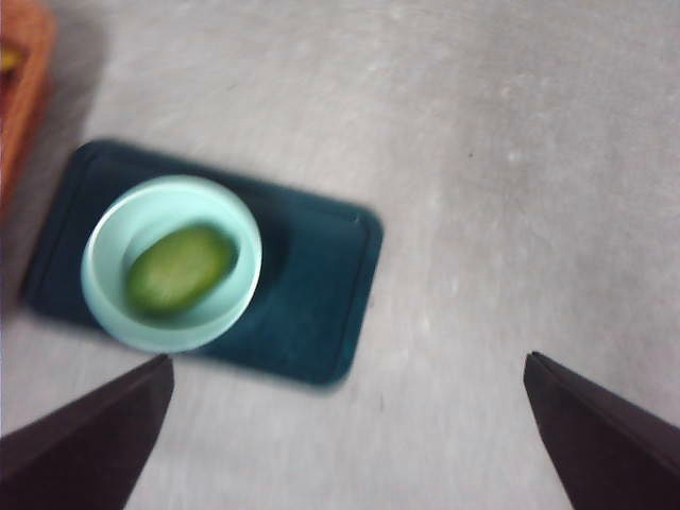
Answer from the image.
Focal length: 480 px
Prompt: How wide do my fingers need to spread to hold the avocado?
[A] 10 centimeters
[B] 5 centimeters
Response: B

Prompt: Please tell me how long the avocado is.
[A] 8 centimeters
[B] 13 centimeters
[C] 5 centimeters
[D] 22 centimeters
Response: A

